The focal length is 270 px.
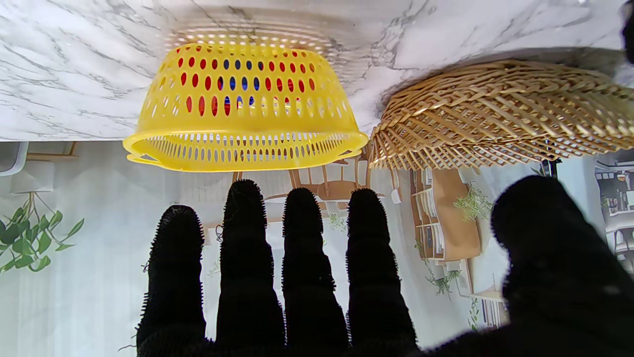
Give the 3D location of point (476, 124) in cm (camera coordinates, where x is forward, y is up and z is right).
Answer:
(21.7, 4.5, 13.4)

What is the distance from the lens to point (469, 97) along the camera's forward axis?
0.722 ft

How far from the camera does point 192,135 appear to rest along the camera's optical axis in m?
0.272

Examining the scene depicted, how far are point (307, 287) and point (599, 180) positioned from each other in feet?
8.930

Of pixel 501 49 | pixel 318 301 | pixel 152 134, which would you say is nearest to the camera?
pixel 318 301

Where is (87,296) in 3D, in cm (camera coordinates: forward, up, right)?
(53.1, -22.9, -44.1)

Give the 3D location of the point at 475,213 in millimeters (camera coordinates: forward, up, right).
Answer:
(1038, -126, 636)

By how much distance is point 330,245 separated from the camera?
0.734 metres

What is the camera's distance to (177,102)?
0.150 m

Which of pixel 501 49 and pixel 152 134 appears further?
pixel 501 49

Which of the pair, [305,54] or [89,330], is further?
[89,330]

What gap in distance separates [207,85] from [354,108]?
0.209 meters

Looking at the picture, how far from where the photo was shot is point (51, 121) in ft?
0.993

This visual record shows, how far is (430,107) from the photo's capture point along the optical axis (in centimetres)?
23.6

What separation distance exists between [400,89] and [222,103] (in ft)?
0.655

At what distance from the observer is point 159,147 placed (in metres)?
0.222

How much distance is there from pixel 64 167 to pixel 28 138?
0.257m

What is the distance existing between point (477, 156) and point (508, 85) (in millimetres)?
242

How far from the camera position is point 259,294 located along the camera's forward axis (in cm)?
9.1

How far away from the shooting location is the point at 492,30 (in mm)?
189

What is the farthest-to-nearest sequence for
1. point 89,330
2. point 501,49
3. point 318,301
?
point 89,330 > point 501,49 > point 318,301

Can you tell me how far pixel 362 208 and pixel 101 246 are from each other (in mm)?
644

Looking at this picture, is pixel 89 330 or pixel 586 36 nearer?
pixel 586 36
